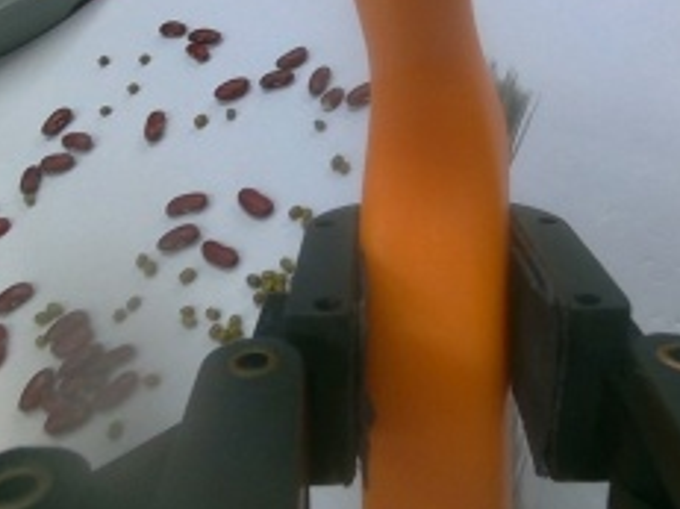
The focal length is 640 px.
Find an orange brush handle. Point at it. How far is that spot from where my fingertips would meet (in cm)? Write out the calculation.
Where the fingertips would meet: at (426, 256), depth: about 11.2 cm
Orange brush handle: at (434, 175), depth: about 8.8 cm
Forward = object depth - fingertip depth = 8.8 - 11.2 = -2.4 cm
Right of the fingertips: about -0.1 cm
Down from the fingertips: about -1.3 cm
Distance = sqrt(forward^2 + right^2 + down^2) = sqrt((-2.4)^2 + (-0.1)^2 + (-1.3)^2) = 2.7 cm
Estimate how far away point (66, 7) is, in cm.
33.6
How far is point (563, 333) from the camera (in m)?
0.074
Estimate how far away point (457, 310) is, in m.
0.085
